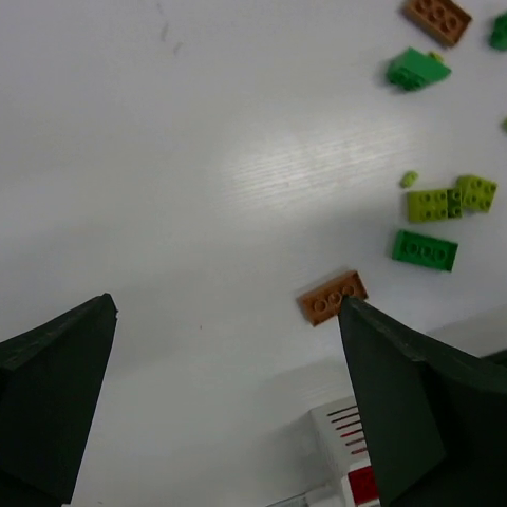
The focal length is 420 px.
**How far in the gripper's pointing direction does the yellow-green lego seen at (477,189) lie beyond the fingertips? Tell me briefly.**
Roughly 0.229 m.

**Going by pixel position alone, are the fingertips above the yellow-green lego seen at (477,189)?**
No.

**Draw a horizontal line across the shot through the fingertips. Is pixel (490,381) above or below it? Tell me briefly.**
Pixel (490,381) appears below the fingertips in the shot.

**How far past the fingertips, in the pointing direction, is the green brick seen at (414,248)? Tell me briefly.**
About 0.190 m.

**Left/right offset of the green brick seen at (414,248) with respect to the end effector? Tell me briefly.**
0.182 m to the right, approximately.

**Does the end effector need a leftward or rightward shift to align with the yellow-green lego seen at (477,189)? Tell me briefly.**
Confirmed: right.

